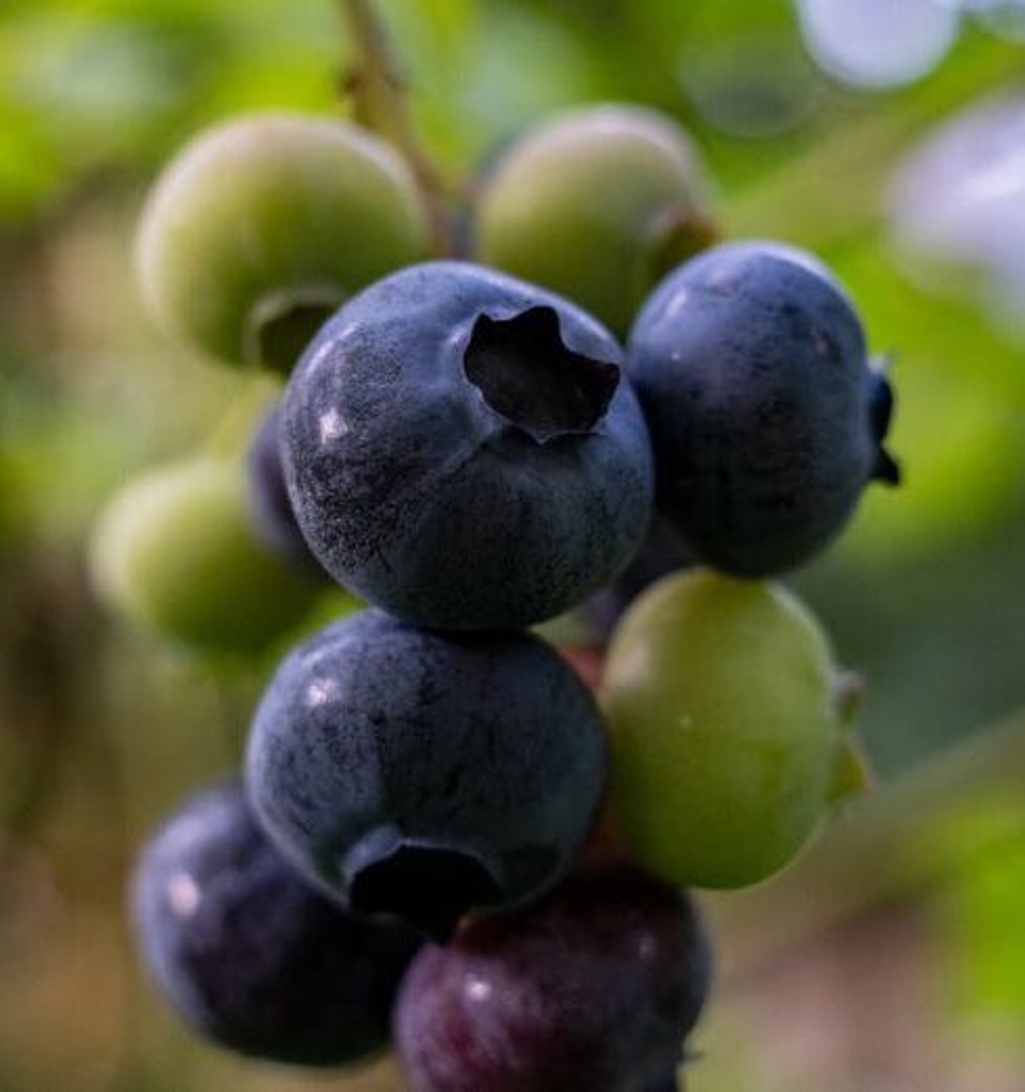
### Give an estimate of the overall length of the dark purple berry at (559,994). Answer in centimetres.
1.4 centimeters

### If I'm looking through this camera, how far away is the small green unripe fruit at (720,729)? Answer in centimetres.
11.1 centimeters

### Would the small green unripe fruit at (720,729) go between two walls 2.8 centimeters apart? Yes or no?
yes

